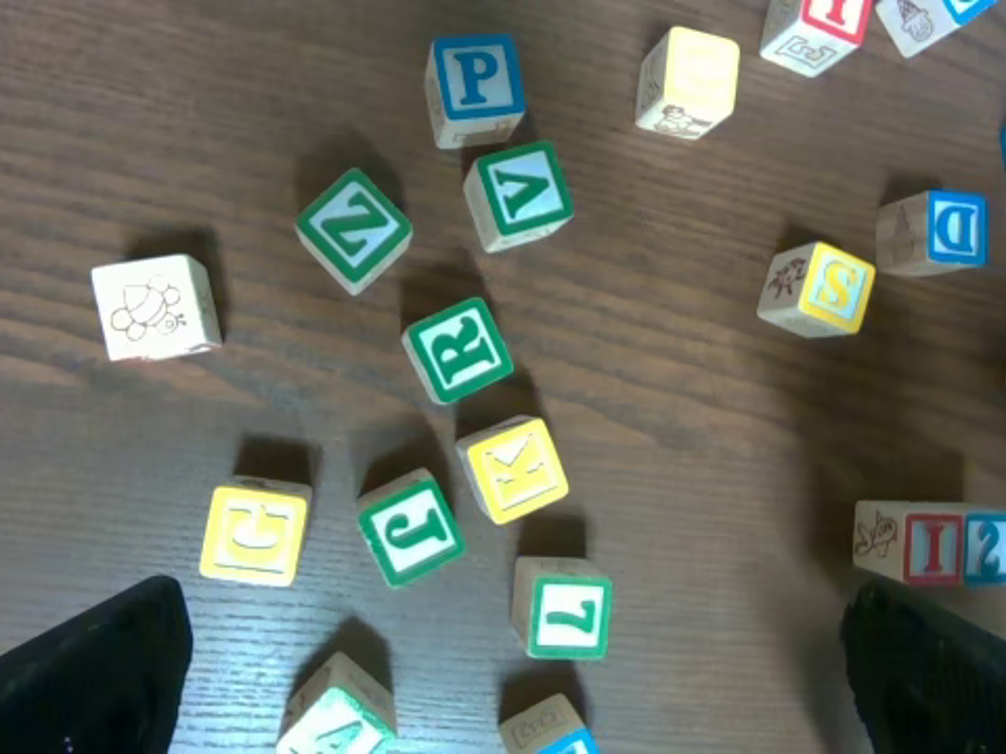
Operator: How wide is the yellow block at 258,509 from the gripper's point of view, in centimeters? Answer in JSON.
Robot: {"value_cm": 3.1}
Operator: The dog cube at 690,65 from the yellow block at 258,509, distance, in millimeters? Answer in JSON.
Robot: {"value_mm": 227}
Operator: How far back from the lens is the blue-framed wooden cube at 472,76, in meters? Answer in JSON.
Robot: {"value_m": 0.243}
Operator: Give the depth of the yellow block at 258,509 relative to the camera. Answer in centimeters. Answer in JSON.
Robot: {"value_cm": 22.4}
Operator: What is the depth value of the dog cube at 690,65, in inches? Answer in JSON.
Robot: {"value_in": 10.3}
